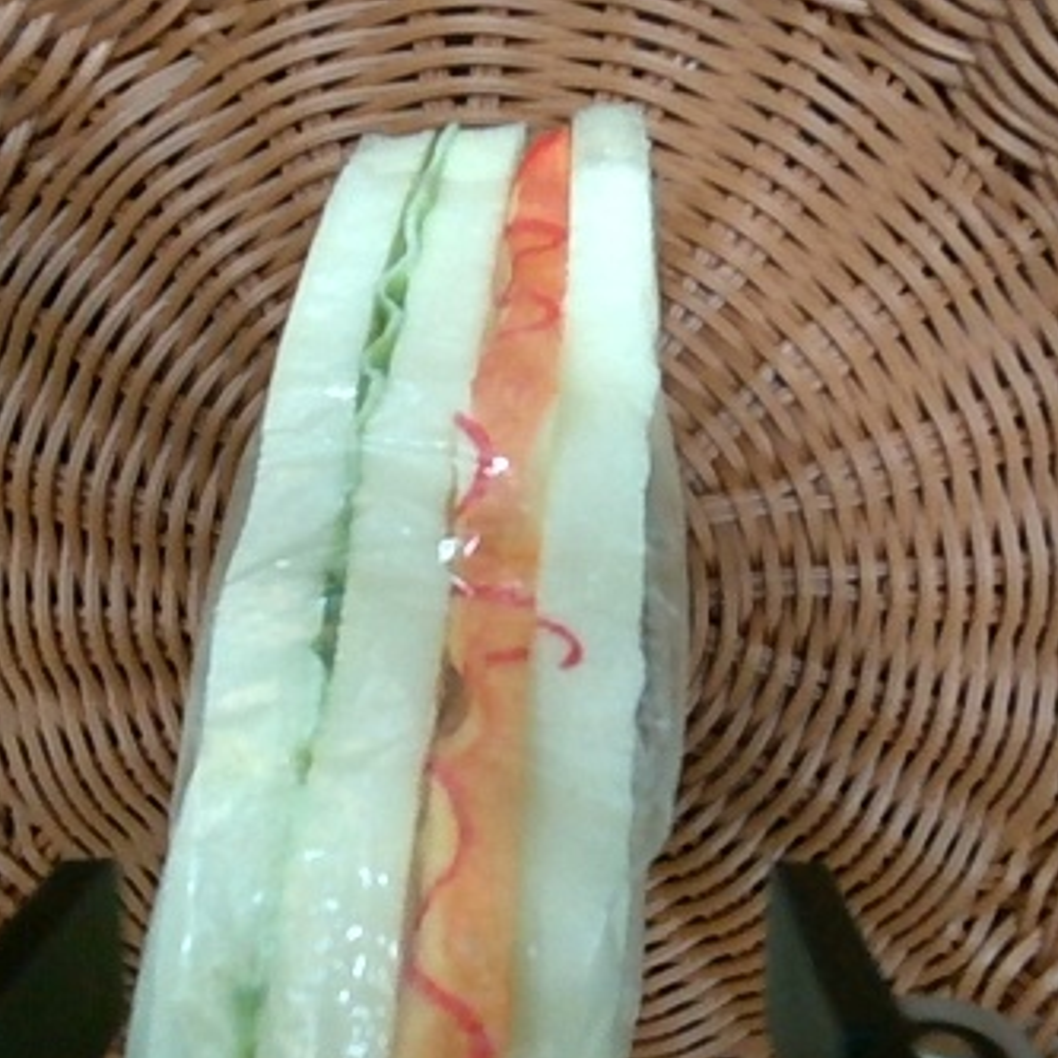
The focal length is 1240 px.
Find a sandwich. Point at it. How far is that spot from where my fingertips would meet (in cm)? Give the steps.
Where the fingertips would meet: at (454, 894), depth: about 16.3 cm
Sandwich: at (427, 675), depth: about 13.5 cm
Forward = object depth - fingertip depth = 13.5 - 16.3 = -2.8 cm
Right of the fingertips: about -0.1 cm
Down from the fingertips: about -3.3 cm
Distance = sqrt(forward^2 + right^2 + down^2) = sqrt((-2.8)^2 + (-0.1)^2 + (-3.3)^2) = 4.3 cm
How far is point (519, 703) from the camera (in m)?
0.134
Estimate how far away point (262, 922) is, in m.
0.123
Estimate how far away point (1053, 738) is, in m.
0.216
